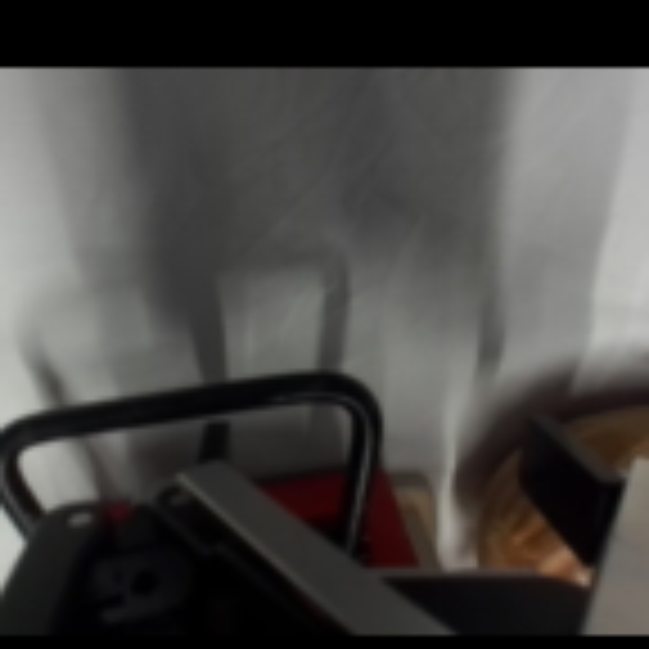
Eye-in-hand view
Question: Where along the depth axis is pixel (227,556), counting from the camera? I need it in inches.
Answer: That's 3 inches.

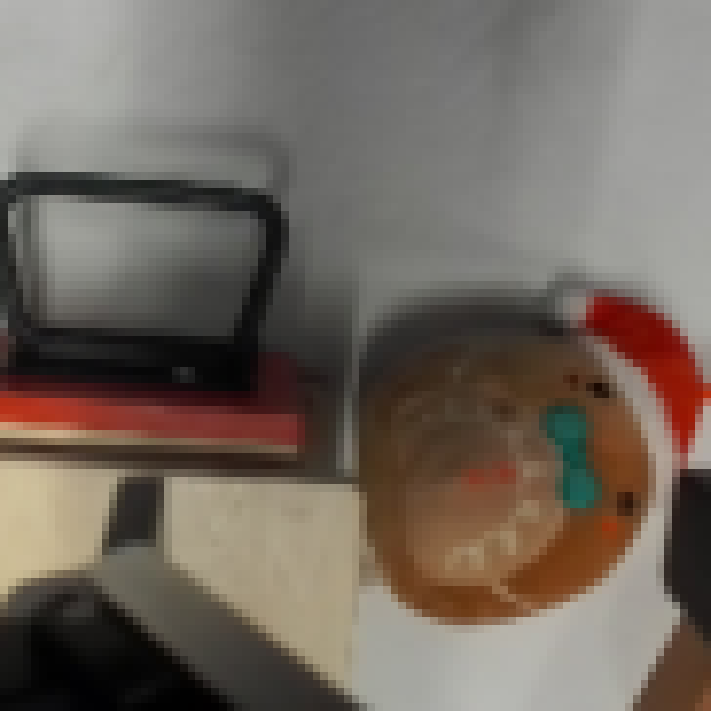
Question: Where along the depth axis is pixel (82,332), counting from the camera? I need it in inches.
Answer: That's 13 inches.

